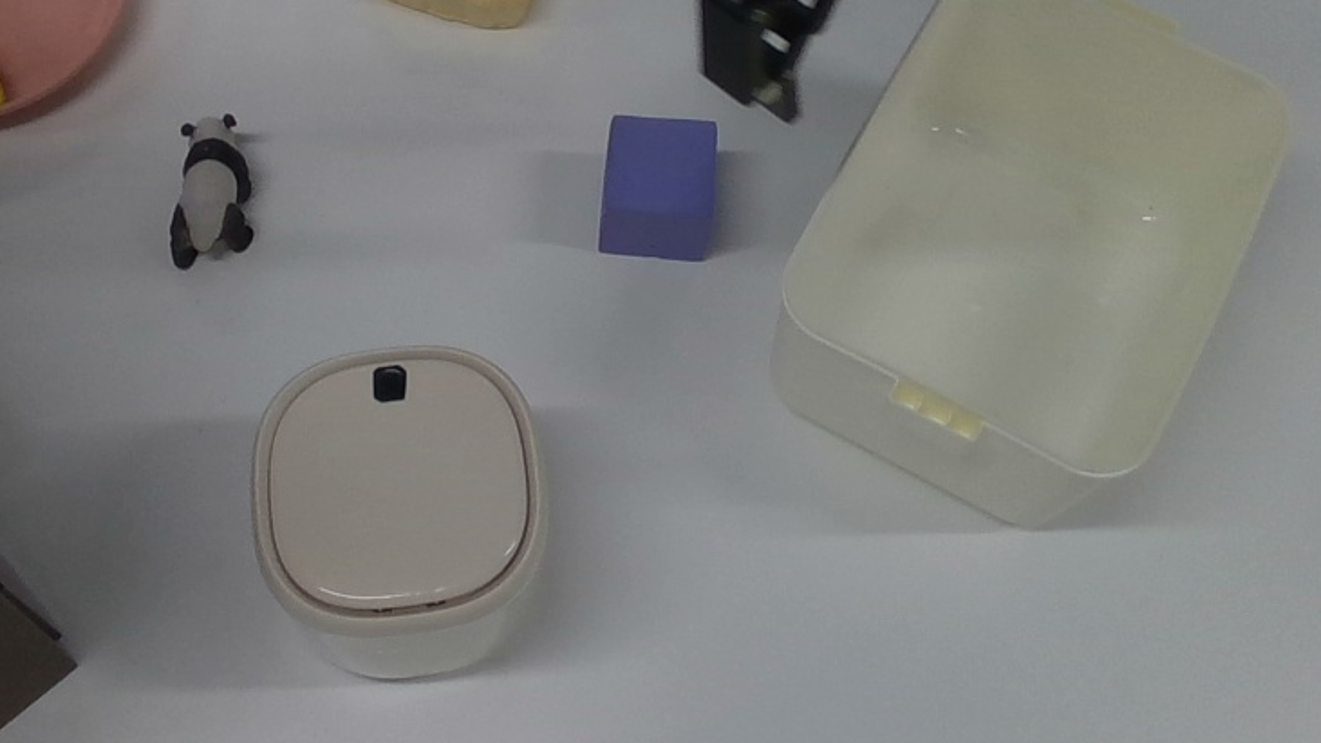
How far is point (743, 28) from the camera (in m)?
0.64
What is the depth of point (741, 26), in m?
0.63
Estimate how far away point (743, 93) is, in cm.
67.0
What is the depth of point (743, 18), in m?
0.63
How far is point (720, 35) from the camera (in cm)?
65.2
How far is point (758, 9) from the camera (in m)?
0.63
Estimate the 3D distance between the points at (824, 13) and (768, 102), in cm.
5.4
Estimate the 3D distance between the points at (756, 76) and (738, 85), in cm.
0.9
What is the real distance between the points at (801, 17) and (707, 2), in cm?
4.5
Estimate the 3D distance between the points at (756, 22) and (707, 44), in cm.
3.0
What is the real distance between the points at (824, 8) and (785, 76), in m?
0.04
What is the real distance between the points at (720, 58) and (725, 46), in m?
0.02
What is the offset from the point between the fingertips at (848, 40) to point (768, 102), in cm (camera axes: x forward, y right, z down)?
-3.1, -4.0, 3.1
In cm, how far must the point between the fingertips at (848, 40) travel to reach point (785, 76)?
6.4
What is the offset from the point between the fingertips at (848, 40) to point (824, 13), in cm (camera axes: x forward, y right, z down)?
-7.0, -2.2, -0.1
